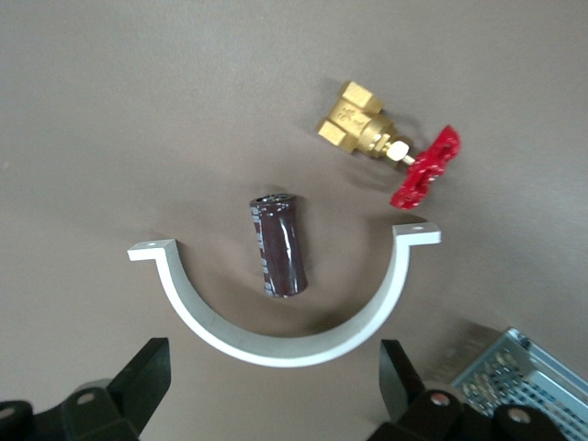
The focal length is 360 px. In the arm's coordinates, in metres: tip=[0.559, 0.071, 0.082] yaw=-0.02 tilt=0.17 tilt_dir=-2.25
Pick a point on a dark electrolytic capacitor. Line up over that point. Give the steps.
Dark electrolytic capacitor: at (279, 245)
Spot straight below the gripper: (290, 301)
Gap right in the picture ≈ -0.006 m
Gap up in the picture ≈ 0.037 m
Picture right, in the arm's axes = (cos(yaw), sin(yaw)) = (cos(-0.02), sin(-0.02)) = (1.000, -0.020)
Picture up, in the arm's axes = (-sin(yaw), cos(yaw)) = (0.020, 1.000)
Move = gap right × picture right + gap up × picture up = -0.006 × (1.000, -0.020) + 0.037 × (0.020, 1.000) = (-0.005, 0.037) m
Target = tip + move = (0.559, 0.071) + (-0.005, 0.037) = (0.554, 0.108) m
Length of the move = √((-0.005)² + 0.037²) = 0.037 m
Lined up before the move (within 0.02 m)? 0.037 ≥ 0.02, so no
